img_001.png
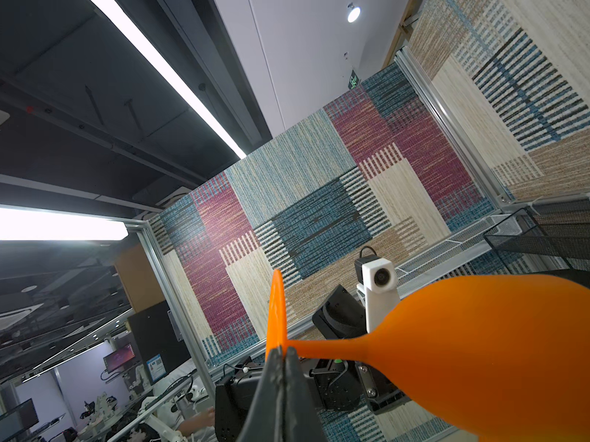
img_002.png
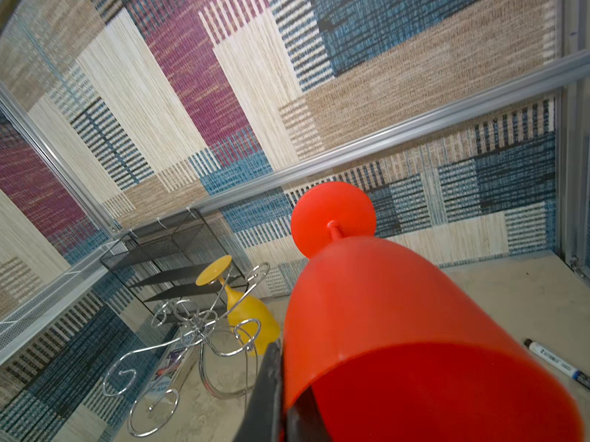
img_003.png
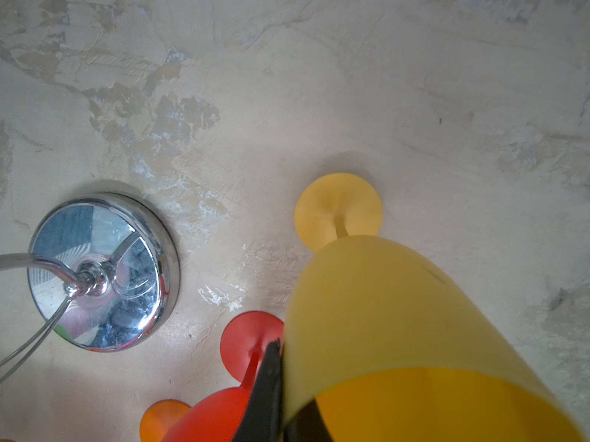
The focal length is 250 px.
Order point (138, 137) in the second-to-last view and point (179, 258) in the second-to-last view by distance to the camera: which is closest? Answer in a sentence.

Between point (138, 137) in the second-to-last view and point (179, 258) in the second-to-last view, the lens is nearest to point (138, 137) in the second-to-last view.

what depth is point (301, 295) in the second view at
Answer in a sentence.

Point (301, 295) in the second view is at a depth of 10cm.

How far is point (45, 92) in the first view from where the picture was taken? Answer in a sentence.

Point (45, 92) in the first view is at a depth of 205cm.

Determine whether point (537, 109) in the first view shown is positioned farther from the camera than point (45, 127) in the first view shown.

No

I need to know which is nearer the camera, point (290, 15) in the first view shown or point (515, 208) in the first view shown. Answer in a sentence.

Of the two, point (290, 15) in the first view shown and point (515, 208) in the first view shown, the one nearest the camera is point (515, 208) in the first view shown.

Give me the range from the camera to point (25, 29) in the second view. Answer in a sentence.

Point (25, 29) in the second view sits 54cm from the camera.

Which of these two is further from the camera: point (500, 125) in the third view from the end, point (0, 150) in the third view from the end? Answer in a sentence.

As for point (500, 125) in the third view from the end and point (0, 150) in the third view from the end, the farther away is point (0, 150) in the third view from the end.

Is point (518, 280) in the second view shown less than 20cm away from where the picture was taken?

No

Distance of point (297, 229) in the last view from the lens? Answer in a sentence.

The depth of point (297, 229) in the last view is 23cm.

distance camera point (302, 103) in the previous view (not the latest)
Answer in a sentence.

From where the picture was taken, point (302, 103) in the previous view (not the latest) is about 55cm away.

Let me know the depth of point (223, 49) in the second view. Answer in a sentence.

The camera's distance to point (223, 49) in the second view comes out to 51cm.

